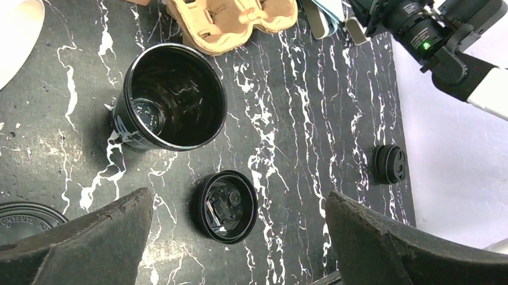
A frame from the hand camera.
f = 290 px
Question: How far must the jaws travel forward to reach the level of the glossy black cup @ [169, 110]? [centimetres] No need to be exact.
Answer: 16

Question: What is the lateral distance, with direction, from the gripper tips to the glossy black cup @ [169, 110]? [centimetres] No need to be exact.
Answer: 8 to the left

